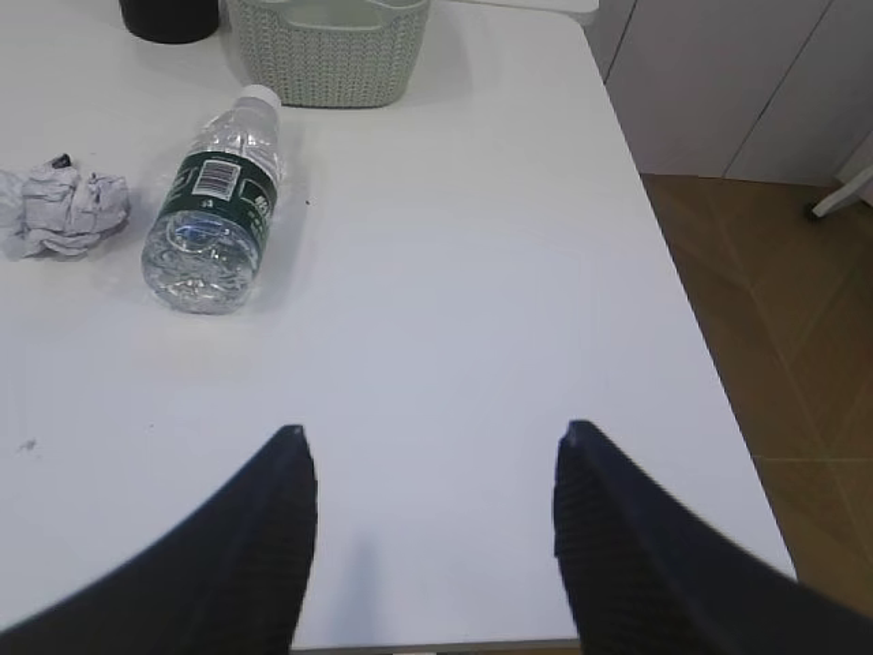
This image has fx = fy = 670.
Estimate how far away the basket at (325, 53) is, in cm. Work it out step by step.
Real size ≈ 13.4 cm
Opposite edges: (242, 53), (418, 53)
Apparent size = 418 - 242 = 176 px
Depth = focal length × real size / apparent size = 670 × 13.4 / 176 = 51.0 cm
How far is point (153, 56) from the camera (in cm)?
55.3
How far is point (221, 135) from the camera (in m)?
0.421
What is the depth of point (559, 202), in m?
0.512
